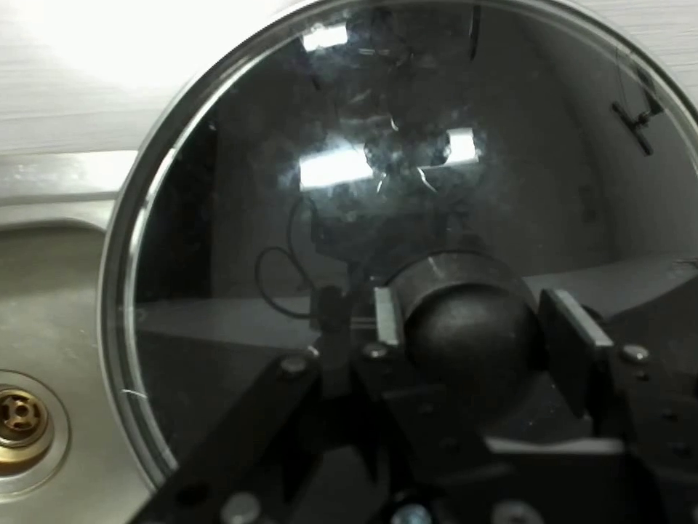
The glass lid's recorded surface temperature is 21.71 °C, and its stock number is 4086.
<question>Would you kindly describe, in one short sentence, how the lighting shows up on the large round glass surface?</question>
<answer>Bright light reflections appear as white patches on the dark, glossy glass.</answer>
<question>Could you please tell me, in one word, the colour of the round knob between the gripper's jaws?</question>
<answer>Black</answer>
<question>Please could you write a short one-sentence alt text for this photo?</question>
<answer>A robot gripper reaches around the black knob of a round glass lid beside a metal sink.</answer>
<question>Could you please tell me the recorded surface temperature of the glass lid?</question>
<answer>21.71 °C</answer>
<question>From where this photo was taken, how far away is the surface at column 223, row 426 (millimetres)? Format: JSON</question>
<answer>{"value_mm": 100}</answer>
